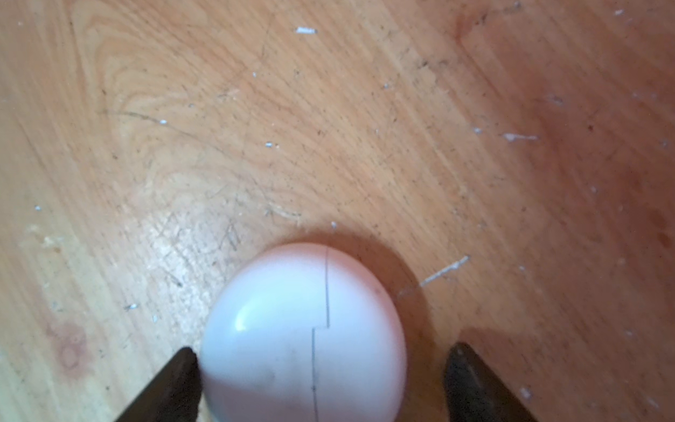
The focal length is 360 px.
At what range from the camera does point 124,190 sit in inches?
4.14

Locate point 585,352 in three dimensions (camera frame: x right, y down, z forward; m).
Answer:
(0.066, 0.034, 0.106)

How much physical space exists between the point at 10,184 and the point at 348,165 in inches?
4.02

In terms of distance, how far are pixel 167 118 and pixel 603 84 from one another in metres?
0.125

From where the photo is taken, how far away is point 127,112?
10.3cm

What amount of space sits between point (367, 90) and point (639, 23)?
0.255 feet

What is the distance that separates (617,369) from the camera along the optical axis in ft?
0.347

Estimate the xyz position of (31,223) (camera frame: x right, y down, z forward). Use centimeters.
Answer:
(-9.2, 0.3, 10.7)

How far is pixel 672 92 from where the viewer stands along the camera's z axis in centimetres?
10.0

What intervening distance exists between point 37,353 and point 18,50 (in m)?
0.086

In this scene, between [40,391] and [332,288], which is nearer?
[332,288]

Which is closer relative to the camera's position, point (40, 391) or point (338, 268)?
point (338, 268)

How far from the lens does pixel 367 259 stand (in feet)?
0.345

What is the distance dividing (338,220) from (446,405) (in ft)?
0.180

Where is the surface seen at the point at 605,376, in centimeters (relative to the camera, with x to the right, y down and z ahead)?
(7.1, 4.0, 10.6)

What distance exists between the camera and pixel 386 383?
0.290ft

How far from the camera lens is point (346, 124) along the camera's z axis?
0.102 m

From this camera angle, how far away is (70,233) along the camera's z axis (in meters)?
0.107

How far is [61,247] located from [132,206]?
24 mm

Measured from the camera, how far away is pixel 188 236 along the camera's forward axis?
4.16 inches
